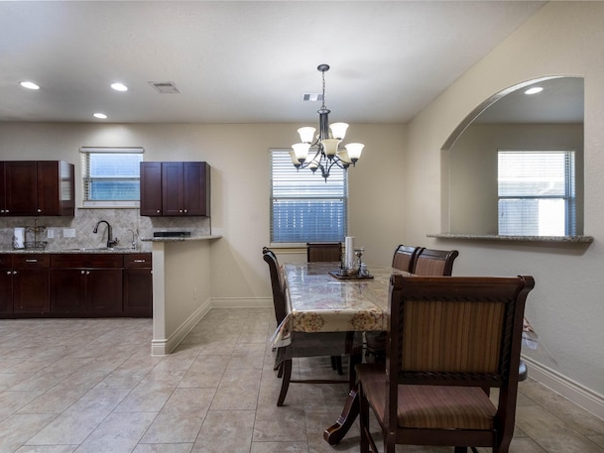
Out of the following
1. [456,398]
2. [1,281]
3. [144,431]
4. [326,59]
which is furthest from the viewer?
[1,281]

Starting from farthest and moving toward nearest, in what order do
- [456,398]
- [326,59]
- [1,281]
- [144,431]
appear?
[1,281], [326,59], [144,431], [456,398]

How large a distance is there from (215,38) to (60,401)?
2.88 metres

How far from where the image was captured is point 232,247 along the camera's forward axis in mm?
4287

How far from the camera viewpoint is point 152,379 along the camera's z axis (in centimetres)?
222

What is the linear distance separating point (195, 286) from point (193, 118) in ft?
7.73

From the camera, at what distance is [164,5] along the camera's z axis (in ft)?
6.54

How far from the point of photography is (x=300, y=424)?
168 centimetres

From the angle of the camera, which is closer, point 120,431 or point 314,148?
point 120,431

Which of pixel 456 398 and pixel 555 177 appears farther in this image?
pixel 555 177

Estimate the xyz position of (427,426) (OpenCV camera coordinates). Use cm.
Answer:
(42, 67, 96)

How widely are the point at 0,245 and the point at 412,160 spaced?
19.9ft

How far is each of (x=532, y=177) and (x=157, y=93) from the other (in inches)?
208

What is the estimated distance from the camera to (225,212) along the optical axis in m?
4.28

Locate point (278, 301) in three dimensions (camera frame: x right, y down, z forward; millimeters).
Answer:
(-154, 488, 1857)

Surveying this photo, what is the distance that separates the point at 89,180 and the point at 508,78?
207 inches

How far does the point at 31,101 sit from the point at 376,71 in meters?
4.09

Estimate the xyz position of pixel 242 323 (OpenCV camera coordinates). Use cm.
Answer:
(-73, 119, 353)

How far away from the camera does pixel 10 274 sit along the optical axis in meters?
3.69

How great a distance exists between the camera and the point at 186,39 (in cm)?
235

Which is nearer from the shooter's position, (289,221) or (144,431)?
(144,431)

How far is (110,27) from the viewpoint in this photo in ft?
7.25

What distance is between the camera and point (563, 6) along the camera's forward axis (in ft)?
6.20
